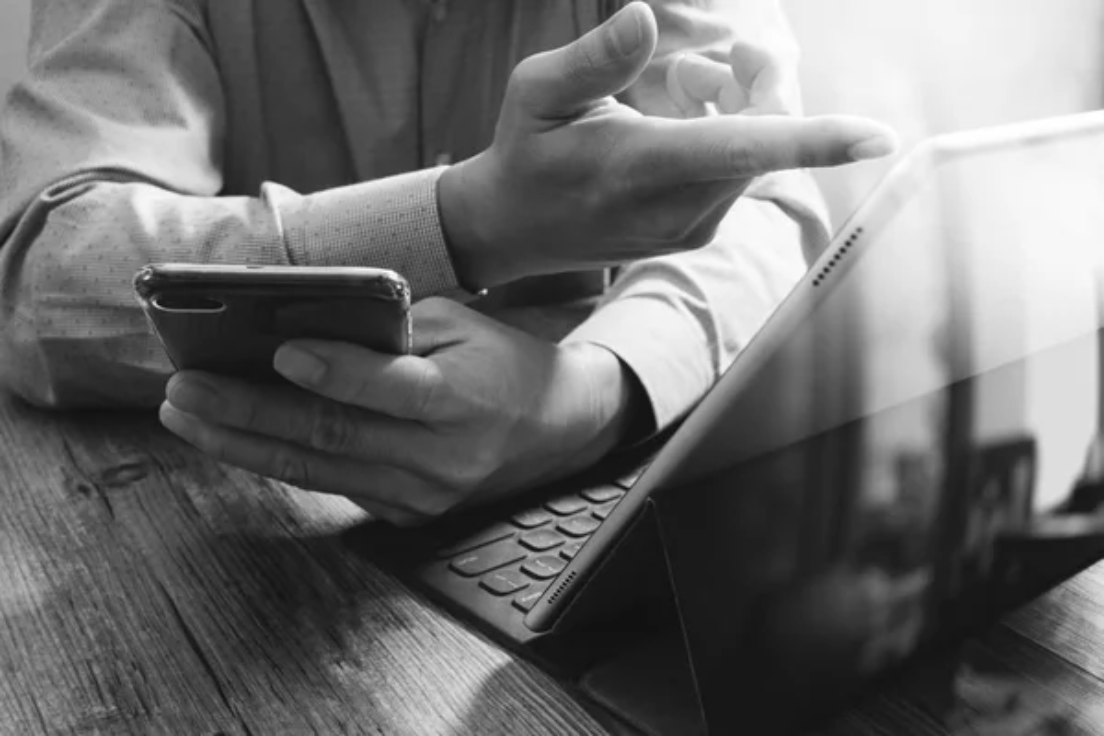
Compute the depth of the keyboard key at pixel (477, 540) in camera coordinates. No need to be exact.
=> Approx. 479 millimetres.
